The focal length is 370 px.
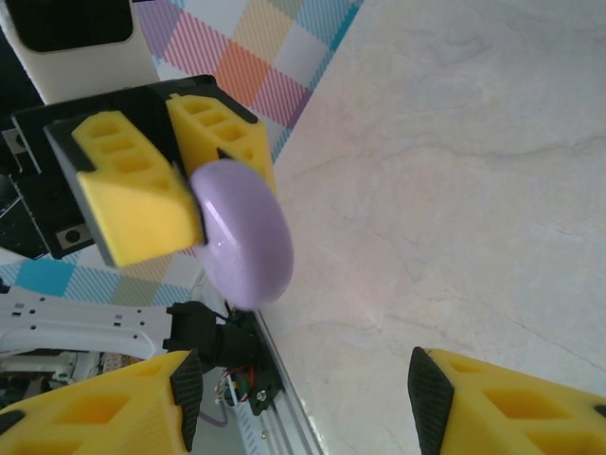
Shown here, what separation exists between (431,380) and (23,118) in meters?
0.163

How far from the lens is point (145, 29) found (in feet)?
1.950

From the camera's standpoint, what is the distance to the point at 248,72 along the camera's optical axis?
0.688 m

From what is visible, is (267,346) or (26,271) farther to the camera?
(26,271)

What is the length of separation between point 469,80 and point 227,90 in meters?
0.435

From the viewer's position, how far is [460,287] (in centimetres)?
34.5

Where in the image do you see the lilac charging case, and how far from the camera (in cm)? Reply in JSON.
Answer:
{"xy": [241, 232], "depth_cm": 10.2}

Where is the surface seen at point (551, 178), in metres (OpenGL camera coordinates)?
(0.213, 0.042, -0.310)

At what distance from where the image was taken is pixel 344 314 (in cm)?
45.5

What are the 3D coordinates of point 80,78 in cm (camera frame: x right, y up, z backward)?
(-9.2, 6.4, -15.7)

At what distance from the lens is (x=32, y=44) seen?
13.2 centimetres

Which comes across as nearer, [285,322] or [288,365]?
[288,365]

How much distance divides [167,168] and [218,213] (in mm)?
28

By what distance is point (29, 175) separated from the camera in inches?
6.03

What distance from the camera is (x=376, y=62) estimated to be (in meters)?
0.561

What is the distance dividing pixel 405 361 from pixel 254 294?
30.5 centimetres

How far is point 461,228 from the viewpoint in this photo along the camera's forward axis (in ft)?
1.192

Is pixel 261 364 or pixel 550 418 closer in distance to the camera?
pixel 550 418
